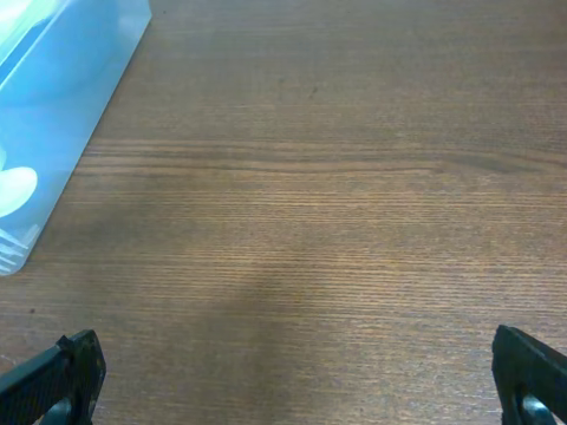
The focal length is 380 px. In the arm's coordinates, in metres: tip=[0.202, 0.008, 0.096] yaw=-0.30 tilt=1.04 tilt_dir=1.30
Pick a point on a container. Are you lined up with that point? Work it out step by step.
Container: at (80, 97)
Going straight down, the gripper lands at: (298, 411)
Gap right in the image ≈ -0.155 m
Gap up in the image ≈ 0.200 m
Image right, in the arm's axes = (cos(yaw), sin(yaw)) = (cos(-0.30), sin(-0.30)) = (0.955, -0.296)
Image up, in the arm's axes = (-sin(yaw), cos(yaw)) = (0.296, 0.955)
Move = gap right × image right + gap up × image up = -0.155 × (0.955, -0.296) + 0.200 × (0.296, 0.955) = (-0.089, 0.237) m
Target = tip + move = (0.202, 0.008) + (-0.089, 0.237) = (0.113, 0.245) m
Distance to move = √((-0.089)² + 0.237²) = 0.253 m
Lined up (within 0.02 m)? 0.253 ≥ 0.02, so no
